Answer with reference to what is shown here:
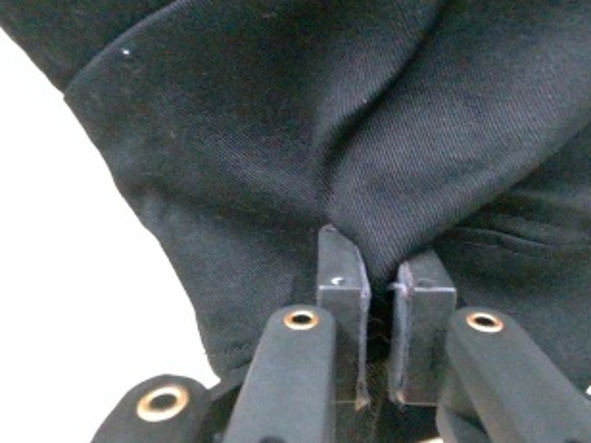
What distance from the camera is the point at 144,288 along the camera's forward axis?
0.553 feet

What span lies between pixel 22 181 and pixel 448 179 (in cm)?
21.5

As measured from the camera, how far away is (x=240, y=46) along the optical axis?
0.092 meters

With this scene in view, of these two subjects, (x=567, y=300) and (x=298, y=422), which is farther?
(x=567, y=300)

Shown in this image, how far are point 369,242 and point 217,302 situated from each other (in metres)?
0.042

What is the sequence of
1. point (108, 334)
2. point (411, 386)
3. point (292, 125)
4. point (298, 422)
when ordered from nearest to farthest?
1. point (298, 422)
2. point (411, 386)
3. point (292, 125)
4. point (108, 334)

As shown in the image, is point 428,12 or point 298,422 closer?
point 298,422

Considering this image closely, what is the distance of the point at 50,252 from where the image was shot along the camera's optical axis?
0.605 ft

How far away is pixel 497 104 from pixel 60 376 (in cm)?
16.0

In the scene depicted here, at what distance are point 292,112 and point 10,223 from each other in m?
0.165

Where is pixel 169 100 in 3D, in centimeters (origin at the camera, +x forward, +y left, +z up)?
(9.6, 2.8, 2.7)

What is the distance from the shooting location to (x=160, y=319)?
15.9cm

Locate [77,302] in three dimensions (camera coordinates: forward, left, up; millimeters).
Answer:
(166, 83, -31)

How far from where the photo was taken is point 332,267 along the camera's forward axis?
3.11 inches

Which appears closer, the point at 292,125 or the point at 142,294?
the point at 292,125

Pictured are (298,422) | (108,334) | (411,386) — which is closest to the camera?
(298,422)

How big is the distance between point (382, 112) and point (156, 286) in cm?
11.9

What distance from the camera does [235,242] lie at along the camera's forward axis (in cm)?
10.5

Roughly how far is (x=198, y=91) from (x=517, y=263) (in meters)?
0.084

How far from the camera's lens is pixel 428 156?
0.085 meters

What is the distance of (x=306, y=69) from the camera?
0.094 meters

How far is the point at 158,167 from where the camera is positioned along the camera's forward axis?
0.344 ft

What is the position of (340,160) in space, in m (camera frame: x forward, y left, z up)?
(0.093, -0.010, 0.014)
